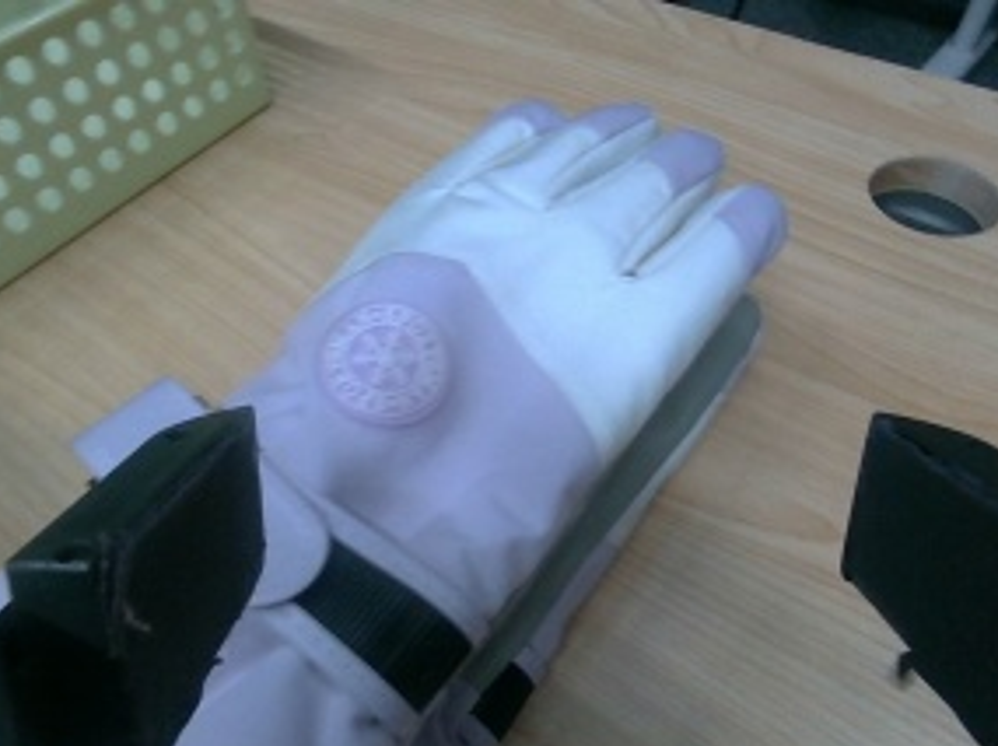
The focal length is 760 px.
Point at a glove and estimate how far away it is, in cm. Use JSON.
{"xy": [499, 341], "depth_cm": 17.4}
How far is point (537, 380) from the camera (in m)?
0.170
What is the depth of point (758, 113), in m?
0.340
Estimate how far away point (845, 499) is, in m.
0.224
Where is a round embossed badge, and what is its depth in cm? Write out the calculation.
Pixel: (383, 358)
Edge pixels: (320, 362), (446, 362)
Size in pixels = 446 − 320 = 126 px
Actual size ≈ 2.7 cm
Depth = focal length × actual size / size in pixels = 760 × 2.7 / 126 = 16.3 cm
